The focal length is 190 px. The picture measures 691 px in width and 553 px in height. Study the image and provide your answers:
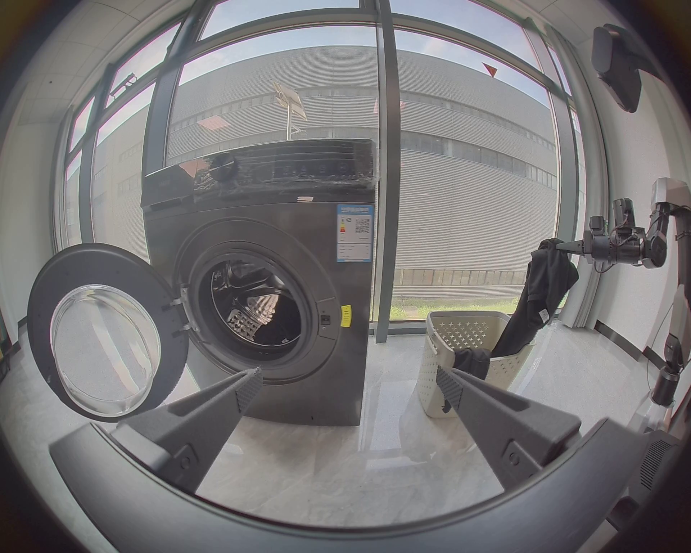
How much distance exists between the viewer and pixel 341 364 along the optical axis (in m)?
0.450

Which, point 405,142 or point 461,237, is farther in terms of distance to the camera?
point 461,237

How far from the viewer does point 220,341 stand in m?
0.453

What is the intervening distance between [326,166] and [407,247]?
2.631 feet

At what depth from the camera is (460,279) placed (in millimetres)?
1078

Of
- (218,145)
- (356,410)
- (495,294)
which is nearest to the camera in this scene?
(356,410)

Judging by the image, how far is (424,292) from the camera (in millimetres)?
1106

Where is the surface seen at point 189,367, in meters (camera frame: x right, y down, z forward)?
(-0.529, 0.311, 0.484)

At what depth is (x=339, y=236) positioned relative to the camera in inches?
13.83

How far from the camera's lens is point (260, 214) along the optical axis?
0.337 m

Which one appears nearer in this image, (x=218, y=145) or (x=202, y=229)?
(x=202, y=229)

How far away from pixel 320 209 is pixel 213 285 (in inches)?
15.23

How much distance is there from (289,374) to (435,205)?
1.034 metres

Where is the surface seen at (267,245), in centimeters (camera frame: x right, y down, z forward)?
(-15.8, -6.3, 36.4)

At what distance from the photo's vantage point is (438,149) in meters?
0.814

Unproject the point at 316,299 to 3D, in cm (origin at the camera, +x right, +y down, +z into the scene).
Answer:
(-6.2, 5.1, 40.3)

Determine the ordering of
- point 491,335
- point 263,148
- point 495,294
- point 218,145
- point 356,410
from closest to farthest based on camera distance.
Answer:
point 263,148 < point 356,410 < point 491,335 < point 218,145 < point 495,294

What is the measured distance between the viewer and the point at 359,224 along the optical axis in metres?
0.345

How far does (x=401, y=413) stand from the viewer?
60.9 cm

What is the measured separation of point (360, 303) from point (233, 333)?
0.412 meters

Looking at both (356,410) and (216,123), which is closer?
(356,410)

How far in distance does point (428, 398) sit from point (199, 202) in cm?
90.1

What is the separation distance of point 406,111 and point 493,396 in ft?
3.798
